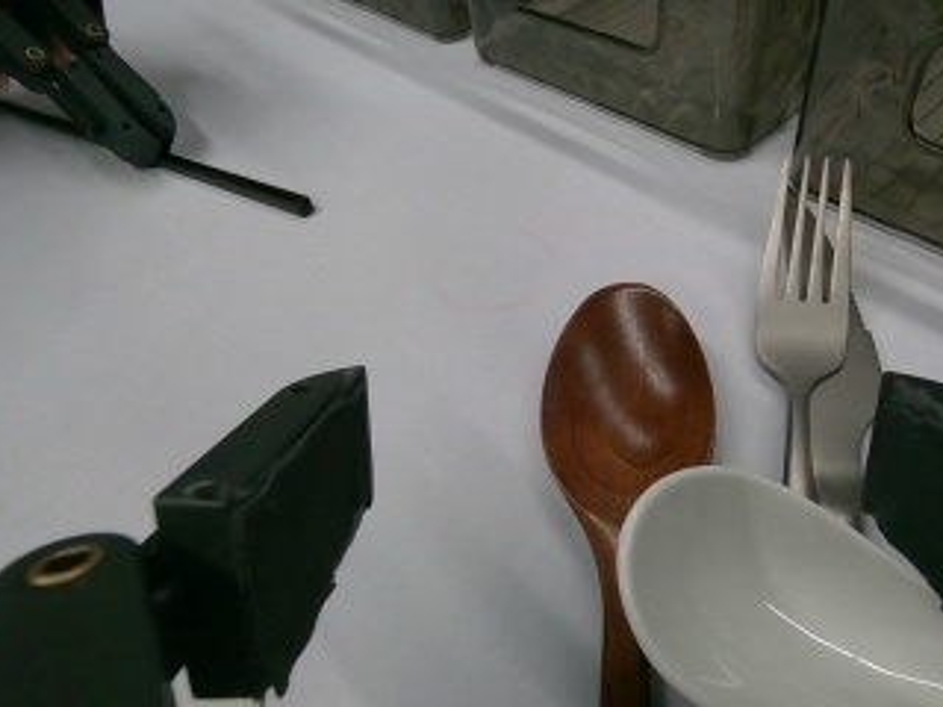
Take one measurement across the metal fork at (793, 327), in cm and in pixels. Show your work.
Real size: about 2.3 cm
Edge pixels: (755, 325), (846, 331)
Size in pixels = sqrt((846 - 755)^2 + (331 - 325)^2) = 91 px
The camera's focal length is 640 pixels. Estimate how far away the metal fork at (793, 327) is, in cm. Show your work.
Depth = focal length * real size / size in pixels = 640 * 2.3 / 91 = 16.2 cm
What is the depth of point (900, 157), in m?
0.180
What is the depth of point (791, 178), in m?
0.213
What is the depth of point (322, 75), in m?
0.309
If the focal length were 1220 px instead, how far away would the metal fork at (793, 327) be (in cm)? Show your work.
Depth = focal length * real size / size in pixels = 1220 * 2.3 / 91 = 30.8 cm
